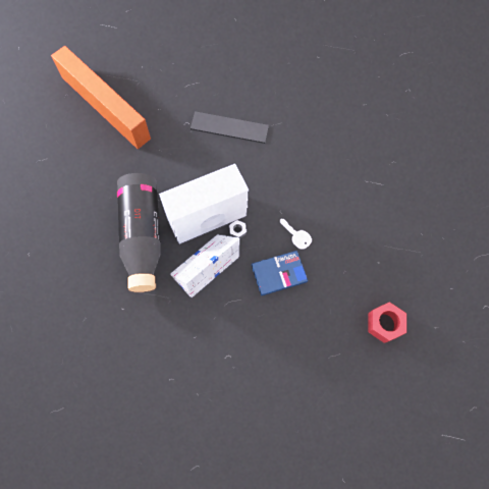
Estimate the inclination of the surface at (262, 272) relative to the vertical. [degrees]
90 degrees.
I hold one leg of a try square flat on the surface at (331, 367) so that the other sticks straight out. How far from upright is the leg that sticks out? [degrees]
0 degrees.
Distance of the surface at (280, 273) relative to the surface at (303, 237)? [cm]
5.6 cm.
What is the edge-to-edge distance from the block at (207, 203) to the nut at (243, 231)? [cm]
0.4 cm.
